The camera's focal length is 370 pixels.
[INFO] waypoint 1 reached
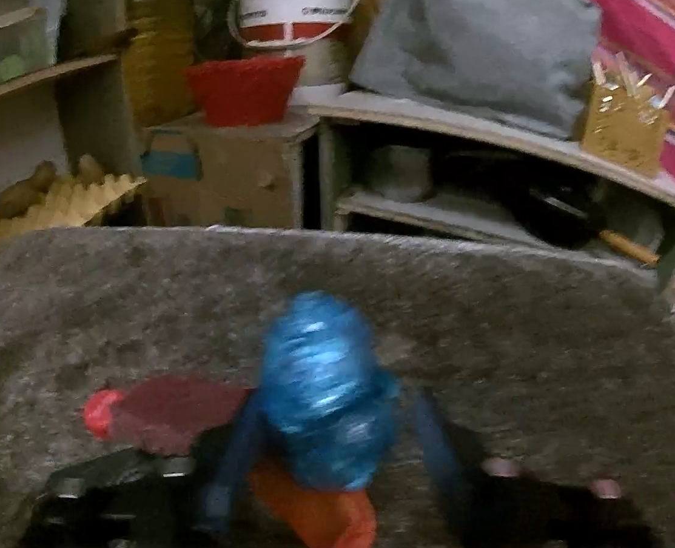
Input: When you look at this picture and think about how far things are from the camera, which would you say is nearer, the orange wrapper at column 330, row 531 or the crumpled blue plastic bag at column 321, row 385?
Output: The crumpled blue plastic bag
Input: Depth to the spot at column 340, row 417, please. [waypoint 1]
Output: 9.4 cm
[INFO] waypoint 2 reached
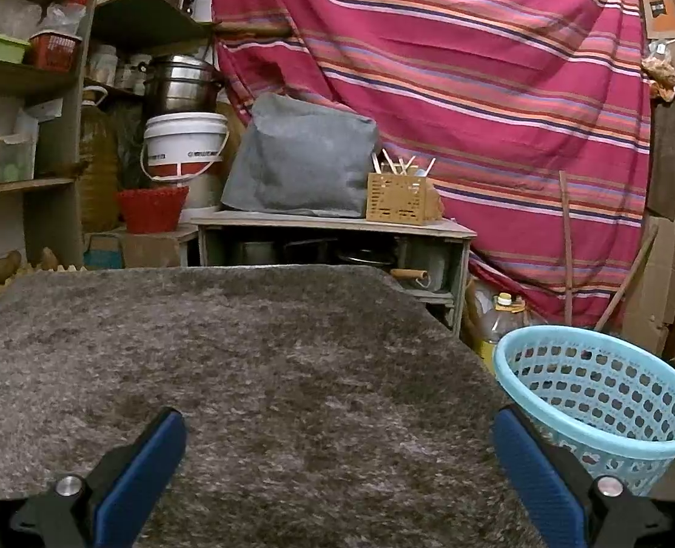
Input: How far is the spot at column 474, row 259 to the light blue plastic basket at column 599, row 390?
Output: 101.4 cm
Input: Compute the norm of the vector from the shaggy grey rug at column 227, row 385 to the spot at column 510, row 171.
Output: 131.2 cm
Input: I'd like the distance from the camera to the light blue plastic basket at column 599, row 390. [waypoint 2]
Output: 38.5 cm
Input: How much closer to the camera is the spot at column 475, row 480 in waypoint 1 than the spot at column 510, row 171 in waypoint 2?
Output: 119.3 cm
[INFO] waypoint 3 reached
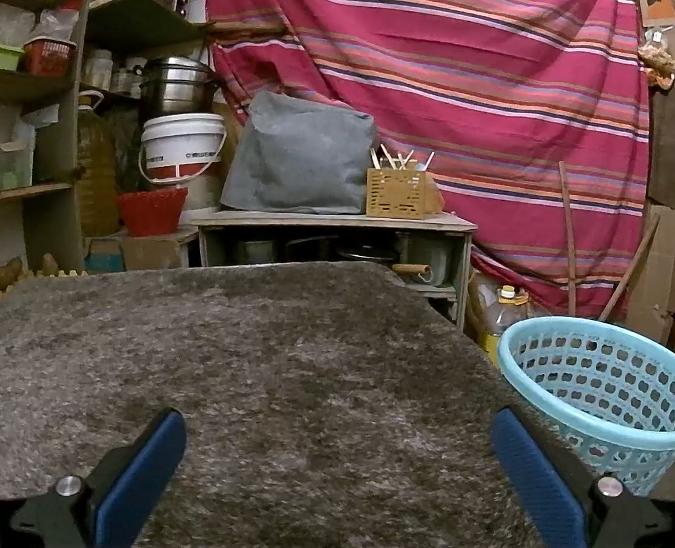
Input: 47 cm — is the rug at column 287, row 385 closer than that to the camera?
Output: Yes
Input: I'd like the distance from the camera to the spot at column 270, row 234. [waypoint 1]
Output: 30.8 cm
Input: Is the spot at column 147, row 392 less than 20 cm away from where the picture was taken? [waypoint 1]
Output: Yes
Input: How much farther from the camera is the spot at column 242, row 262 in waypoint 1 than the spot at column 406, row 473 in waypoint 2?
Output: 7.9 cm
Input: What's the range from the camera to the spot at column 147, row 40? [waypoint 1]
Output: 58.1 cm
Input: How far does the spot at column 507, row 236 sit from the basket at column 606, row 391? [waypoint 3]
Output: 103.0 cm
